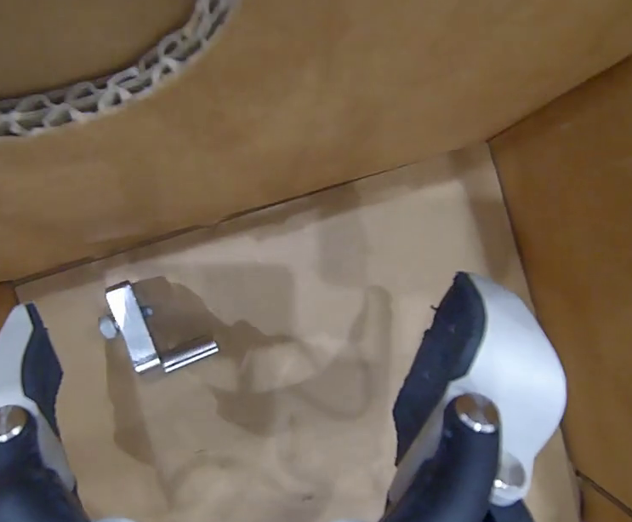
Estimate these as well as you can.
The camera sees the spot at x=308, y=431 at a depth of 174 millimeters.
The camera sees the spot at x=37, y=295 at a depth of 166 millimeters.
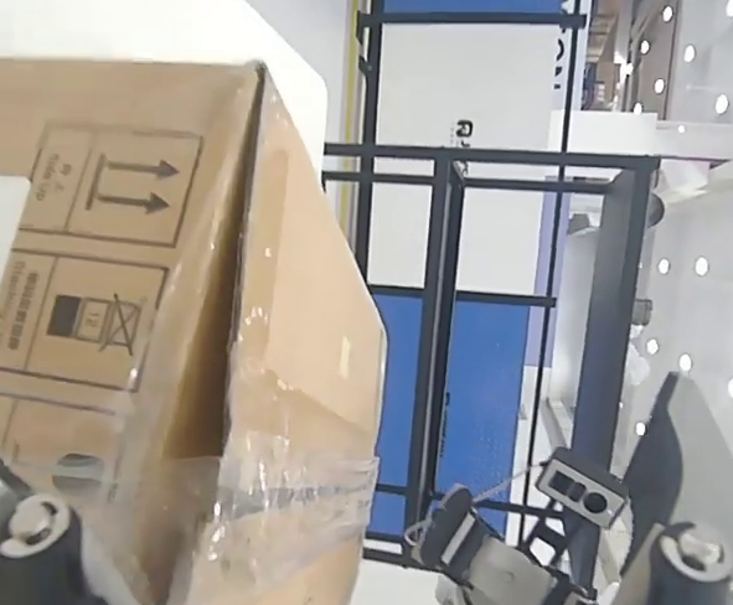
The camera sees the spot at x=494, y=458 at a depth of 3232 millimeters.
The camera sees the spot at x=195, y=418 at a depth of 153 millimeters.
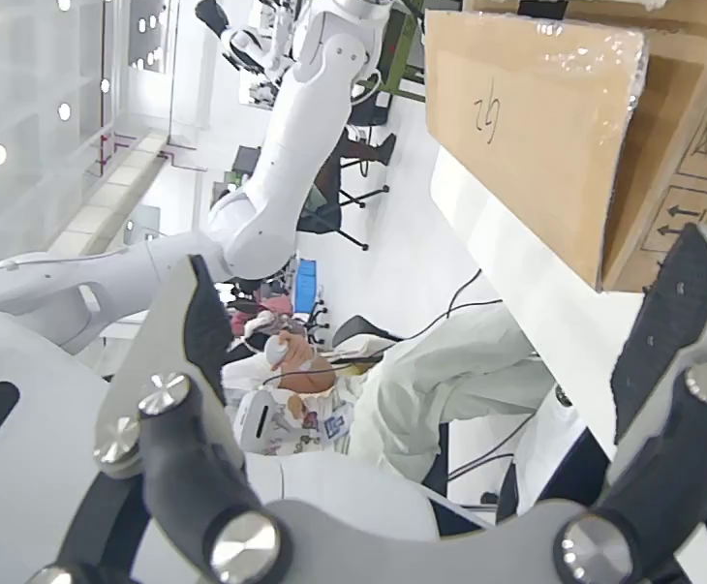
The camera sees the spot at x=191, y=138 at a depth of 6646 millimeters.
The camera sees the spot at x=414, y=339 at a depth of 1048 millimeters.
